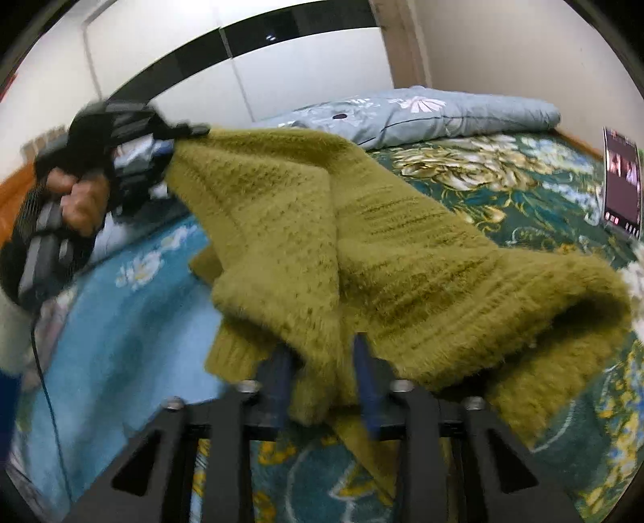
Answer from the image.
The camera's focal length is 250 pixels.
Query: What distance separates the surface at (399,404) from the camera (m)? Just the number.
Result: 0.070
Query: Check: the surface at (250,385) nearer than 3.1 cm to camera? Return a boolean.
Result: false
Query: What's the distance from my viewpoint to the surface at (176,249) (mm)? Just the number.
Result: 366
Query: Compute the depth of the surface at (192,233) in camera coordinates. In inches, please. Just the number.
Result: 15.3
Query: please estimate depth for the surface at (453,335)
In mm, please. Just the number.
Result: 101
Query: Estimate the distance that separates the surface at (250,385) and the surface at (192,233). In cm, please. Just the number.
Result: 39.0
